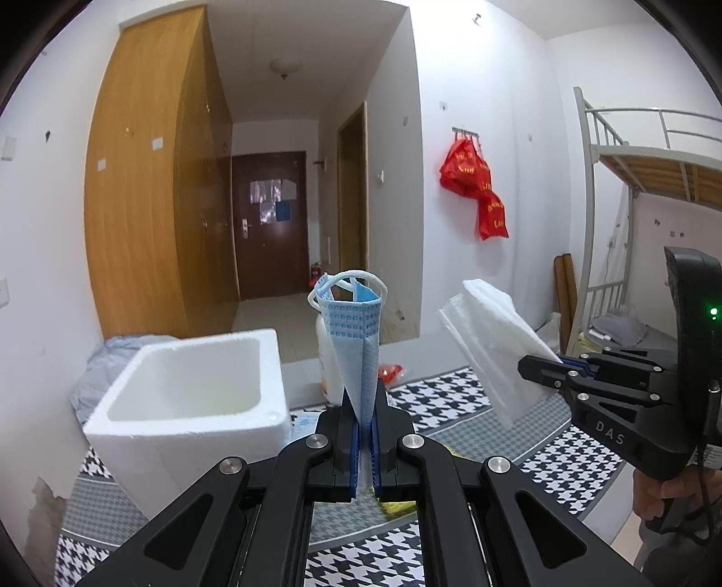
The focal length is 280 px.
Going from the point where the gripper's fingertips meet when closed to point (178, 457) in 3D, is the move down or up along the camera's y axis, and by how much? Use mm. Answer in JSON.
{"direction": "down", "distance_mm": 67}

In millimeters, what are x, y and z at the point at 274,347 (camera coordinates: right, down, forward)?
(-91, 34, 274)

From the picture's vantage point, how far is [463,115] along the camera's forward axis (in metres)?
1.260

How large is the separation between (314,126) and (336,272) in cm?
222.8

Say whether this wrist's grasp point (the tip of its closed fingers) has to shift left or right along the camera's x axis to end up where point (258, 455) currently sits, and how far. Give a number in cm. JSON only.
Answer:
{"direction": "left", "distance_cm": 7.2}

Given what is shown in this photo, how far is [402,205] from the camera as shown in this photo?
5.157ft

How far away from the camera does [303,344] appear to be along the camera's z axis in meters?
2.392

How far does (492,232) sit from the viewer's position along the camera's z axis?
146.5cm

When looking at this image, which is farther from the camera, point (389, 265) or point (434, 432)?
point (389, 265)

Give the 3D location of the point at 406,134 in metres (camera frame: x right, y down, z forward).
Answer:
(0.256, -1.051, 1.372)

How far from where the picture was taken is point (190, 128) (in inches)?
44.26

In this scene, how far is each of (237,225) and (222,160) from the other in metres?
1.080

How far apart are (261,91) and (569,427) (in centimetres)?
344.6

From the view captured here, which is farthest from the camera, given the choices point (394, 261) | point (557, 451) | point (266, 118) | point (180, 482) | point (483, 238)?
point (266, 118)

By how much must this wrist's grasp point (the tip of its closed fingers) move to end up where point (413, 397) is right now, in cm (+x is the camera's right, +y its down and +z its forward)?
(8.5, 10.4, 31.5)

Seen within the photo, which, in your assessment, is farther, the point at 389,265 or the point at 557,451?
the point at 389,265

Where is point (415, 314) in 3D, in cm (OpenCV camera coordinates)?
(30.8, 0.0, 162.4)

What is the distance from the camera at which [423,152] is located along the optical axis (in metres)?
1.267

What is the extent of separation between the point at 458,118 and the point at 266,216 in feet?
9.470

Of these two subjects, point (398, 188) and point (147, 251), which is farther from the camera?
point (398, 188)

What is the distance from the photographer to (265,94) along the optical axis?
221.0 centimetres

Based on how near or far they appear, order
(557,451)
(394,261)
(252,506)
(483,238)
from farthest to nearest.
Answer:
(394,261) > (483,238) > (557,451) > (252,506)

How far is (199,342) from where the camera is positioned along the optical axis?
0.281m

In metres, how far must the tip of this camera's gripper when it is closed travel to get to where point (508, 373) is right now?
0.128

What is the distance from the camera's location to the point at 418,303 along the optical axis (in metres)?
1.573

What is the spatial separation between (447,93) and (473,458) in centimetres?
174.8

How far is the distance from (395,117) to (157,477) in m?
1.921
